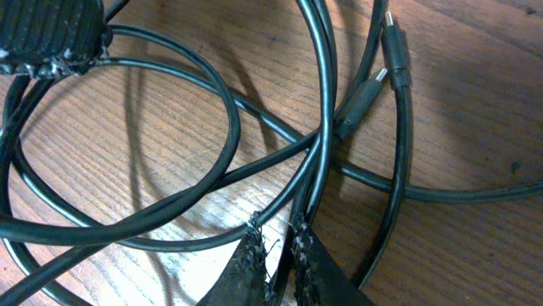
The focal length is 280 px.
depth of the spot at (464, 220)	10 cm
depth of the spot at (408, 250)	10 cm
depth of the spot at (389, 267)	10 cm
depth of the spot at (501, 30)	11 cm
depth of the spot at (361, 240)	11 cm
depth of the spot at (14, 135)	12 cm
